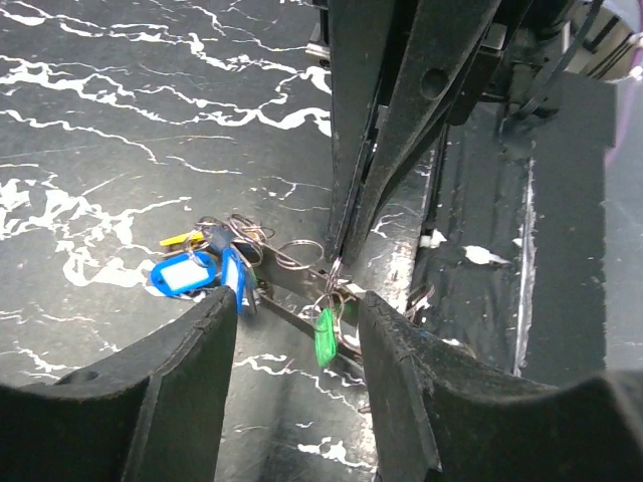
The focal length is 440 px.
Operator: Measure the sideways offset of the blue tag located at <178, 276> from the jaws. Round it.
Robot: Left: 7 centimetres
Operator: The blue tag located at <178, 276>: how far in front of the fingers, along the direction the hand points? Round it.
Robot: 7 centimetres
